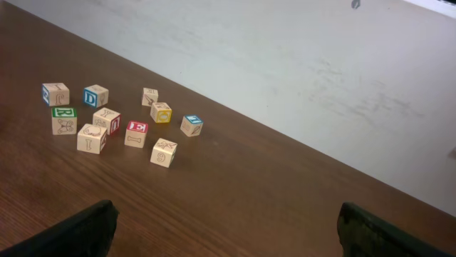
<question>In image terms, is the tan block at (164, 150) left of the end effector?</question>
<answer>Yep.</answer>
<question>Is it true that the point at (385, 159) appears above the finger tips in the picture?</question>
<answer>Yep.</answer>
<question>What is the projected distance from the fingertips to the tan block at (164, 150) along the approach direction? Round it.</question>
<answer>Around 9 in.</answer>
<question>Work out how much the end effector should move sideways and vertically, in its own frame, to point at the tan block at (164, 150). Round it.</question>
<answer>4 in left, then 4 in down.</answer>
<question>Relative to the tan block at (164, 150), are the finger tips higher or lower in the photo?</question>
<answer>Lower.</answer>
